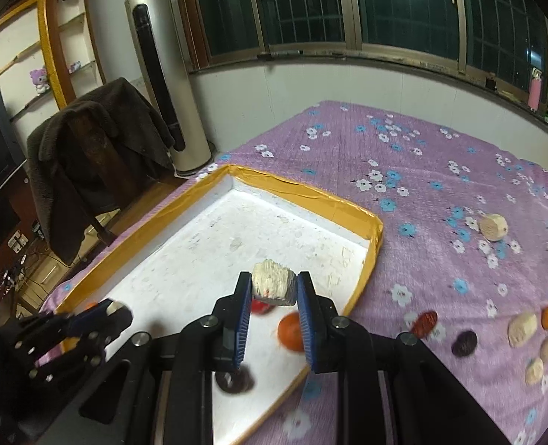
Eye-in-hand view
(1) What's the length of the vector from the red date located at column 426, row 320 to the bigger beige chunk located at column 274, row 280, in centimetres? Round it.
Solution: My estimate is 14 cm.
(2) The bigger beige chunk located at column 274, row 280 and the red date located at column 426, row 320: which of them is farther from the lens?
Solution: That's the red date.
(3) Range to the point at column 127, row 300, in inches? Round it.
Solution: It's roughly 8 in from the lens.
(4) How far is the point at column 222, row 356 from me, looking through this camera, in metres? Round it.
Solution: Around 0.06 m.
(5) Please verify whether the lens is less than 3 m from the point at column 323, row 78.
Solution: Yes.
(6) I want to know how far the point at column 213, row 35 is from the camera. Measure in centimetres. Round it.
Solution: 132 cm.
